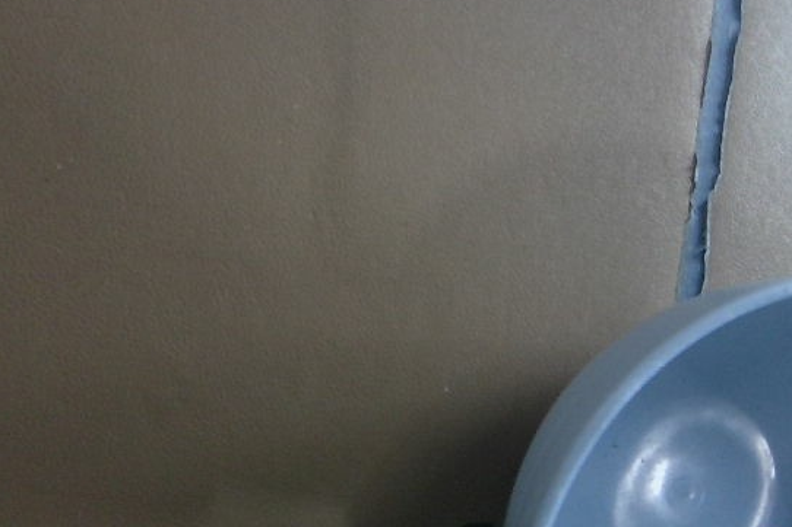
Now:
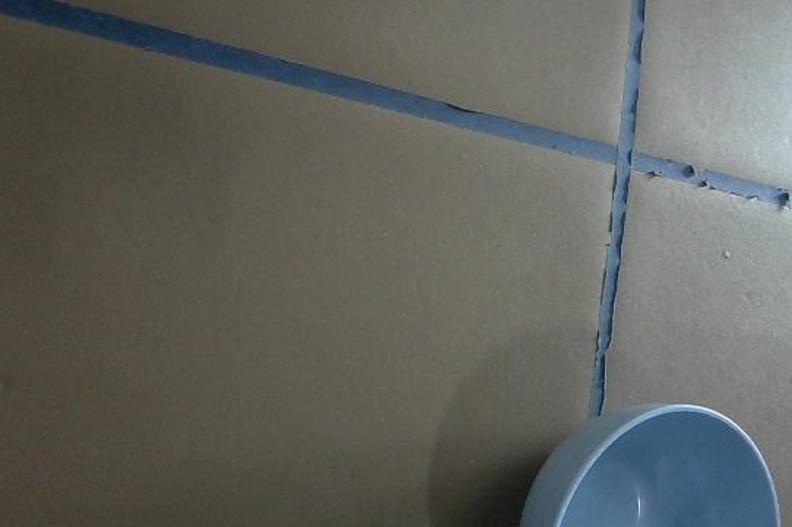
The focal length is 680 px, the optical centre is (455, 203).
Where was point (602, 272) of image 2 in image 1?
[705, 45]
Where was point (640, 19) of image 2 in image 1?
out of view
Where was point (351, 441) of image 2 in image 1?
[191, 347]
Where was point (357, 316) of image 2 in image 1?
[191, 100]
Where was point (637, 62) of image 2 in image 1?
out of view
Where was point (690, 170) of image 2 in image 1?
out of view
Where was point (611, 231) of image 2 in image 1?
out of view
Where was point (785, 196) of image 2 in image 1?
out of view
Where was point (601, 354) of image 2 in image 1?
[700, 197]
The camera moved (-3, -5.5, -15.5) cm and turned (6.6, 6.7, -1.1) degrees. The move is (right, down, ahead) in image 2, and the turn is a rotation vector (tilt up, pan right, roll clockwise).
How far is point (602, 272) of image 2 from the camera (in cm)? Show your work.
Same point in image 1: (705, 45)
Lens distortion: small
Corrected for the turn = (705, 45) rotated by (-6.6, -6.7, 1.1) degrees = (616, 134)
Disparity in y = 134 - 272 = -138 px
Pixels from centre = 134 - 203 = -69 px
Depth = (focal length * move down - pixels from centre * move ahead) / disparity = (680 * (-5.5) - (-69) * (-15.5)) / (-138) = (-3740 - 1069.5) / (-138) = -4809.5 / (-138) = 34.9 cm
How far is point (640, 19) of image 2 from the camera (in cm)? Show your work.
Same point in image 1: out of view, so can't triangulate
Depth ≈ 37.0 cm
